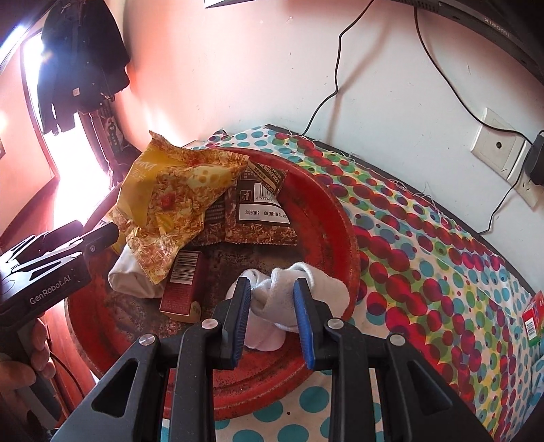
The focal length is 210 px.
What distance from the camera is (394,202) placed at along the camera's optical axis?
11.00 inches

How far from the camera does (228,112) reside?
0.523 meters

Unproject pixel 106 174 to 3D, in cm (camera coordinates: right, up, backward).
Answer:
(-119.4, 41.2, -113.5)

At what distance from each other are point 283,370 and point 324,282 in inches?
3.25

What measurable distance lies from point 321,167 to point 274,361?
292 mm

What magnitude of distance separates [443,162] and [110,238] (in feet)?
1.483

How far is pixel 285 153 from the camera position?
0.355 metres

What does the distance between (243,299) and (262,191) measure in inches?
4.51

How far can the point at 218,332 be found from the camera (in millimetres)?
74

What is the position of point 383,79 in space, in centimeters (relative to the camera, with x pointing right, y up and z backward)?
(18.3, 24.6, -23.6)

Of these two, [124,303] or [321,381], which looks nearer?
[321,381]

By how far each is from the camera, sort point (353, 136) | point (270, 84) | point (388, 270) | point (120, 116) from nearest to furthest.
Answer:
point (388, 270), point (353, 136), point (270, 84), point (120, 116)

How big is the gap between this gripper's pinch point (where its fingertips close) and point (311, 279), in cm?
2.6

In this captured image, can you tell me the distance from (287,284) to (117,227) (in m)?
0.152

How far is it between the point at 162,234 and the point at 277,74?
1.330 ft

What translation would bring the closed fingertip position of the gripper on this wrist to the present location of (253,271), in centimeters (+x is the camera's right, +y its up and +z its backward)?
(-1.5, 0.5, -2.9)

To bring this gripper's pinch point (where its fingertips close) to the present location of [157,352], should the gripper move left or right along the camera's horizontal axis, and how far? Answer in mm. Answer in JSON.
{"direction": "left", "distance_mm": 43}

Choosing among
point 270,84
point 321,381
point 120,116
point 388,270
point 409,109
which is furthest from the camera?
point 120,116

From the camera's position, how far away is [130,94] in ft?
3.093

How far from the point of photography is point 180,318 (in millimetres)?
156

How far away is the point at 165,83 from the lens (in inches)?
24.76

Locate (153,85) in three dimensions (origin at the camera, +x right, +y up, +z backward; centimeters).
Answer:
(-56.1, 69.4, -69.8)

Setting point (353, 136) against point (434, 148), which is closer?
point (434, 148)

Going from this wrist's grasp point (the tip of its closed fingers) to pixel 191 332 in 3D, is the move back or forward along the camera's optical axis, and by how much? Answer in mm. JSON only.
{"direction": "back", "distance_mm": 60}

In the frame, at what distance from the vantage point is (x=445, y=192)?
27.0cm

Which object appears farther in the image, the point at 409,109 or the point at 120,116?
the point at 120,116

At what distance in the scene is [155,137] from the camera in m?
0.170
